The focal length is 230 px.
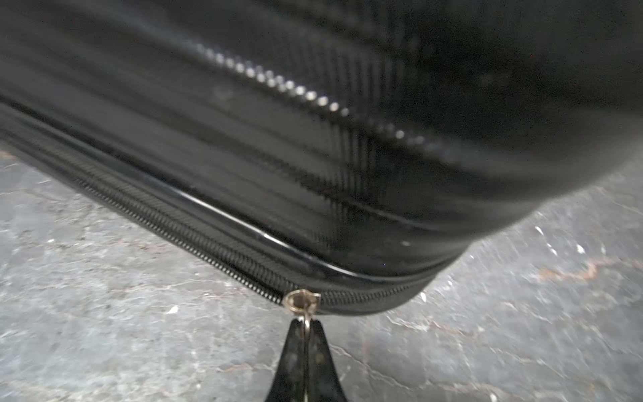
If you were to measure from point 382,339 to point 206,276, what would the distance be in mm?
151

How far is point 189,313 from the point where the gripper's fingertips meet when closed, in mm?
122

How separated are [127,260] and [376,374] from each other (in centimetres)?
21.2

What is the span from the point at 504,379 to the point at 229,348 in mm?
220

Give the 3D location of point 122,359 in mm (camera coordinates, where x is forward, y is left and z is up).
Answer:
(151, 128, -100)

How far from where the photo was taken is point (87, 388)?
143mm

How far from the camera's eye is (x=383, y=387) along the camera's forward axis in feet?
0.55

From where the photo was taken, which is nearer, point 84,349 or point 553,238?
point 84,349

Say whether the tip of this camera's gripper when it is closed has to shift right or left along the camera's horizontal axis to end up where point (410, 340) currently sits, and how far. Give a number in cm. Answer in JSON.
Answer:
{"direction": "right", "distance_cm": 8.0}

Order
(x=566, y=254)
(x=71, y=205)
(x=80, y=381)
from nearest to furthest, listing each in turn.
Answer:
(x=80, y=381)
(x=71, y=205)
(x=566, y=254)

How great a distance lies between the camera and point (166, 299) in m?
0.17

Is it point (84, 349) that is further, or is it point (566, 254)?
point (566, 254)

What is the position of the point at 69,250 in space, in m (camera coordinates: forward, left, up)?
(0.177, 0.190, -0.036)

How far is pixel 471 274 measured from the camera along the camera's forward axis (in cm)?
22.1

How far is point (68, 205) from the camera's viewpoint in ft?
0.63

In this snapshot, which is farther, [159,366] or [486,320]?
[486,320]

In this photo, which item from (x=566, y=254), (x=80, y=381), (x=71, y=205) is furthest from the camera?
(x=566, y=254)

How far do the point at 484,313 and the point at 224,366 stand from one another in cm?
22.4

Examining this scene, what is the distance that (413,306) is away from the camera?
198mm

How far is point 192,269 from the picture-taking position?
0.18 metres

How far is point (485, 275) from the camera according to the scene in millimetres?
223

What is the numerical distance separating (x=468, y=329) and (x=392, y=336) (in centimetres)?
7.2

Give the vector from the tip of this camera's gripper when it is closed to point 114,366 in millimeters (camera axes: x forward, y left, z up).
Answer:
(54, 132, -52)

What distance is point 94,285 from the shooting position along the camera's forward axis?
169 mm

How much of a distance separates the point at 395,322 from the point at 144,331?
192 mm

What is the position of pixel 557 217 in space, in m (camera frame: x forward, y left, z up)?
(0.274, -0.299, -0.019)

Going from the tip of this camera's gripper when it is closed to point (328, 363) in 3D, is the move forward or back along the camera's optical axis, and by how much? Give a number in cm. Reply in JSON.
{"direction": "back", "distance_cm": 2.7}
